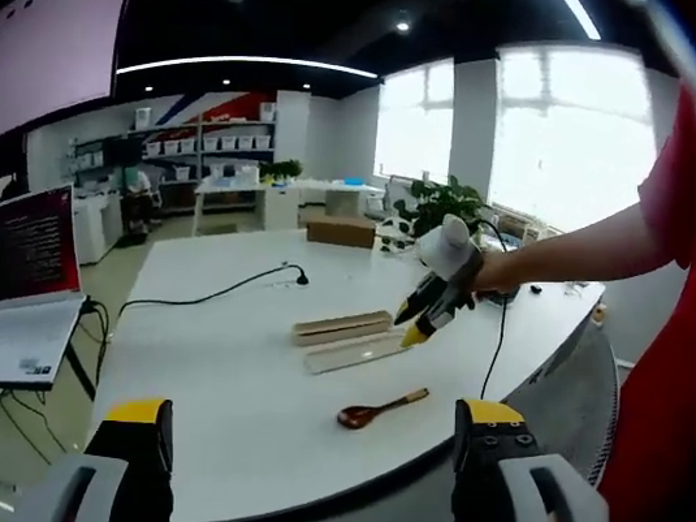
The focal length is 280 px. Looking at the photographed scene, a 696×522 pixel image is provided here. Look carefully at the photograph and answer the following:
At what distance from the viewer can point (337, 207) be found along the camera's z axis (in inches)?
159.93

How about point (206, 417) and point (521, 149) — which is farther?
point (521, 149)

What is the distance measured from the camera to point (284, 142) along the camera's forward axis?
18.966 ft

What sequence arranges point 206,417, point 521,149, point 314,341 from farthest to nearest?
point 521,149, point 314,341, point 206,417

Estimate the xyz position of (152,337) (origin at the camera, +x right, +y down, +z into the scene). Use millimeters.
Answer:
(-432, 167, 483)

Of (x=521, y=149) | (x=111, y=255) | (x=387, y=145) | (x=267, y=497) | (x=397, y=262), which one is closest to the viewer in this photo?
(x=267, y=497)

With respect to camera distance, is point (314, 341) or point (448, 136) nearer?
point (314, 341)

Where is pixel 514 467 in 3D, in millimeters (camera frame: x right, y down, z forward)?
(52, 60, 53)

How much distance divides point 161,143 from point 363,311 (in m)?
6.284

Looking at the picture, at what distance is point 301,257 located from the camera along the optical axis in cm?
103.0

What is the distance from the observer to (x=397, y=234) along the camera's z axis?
3.764ft

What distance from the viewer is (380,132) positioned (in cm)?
468.5

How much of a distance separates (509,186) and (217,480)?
309.0cm

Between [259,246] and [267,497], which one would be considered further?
[259,246]

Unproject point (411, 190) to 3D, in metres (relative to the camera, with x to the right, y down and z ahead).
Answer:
(0.284, -0.311, 1.171)

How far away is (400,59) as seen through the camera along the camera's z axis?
367.6 cm

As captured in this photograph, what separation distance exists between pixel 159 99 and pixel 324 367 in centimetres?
707.5

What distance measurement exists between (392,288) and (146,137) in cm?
668.1

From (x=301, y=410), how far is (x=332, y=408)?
0.169ft

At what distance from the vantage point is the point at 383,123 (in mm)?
4595

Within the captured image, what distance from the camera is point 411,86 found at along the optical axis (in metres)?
3.761

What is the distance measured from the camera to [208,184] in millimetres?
3313

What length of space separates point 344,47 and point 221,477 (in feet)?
17.461
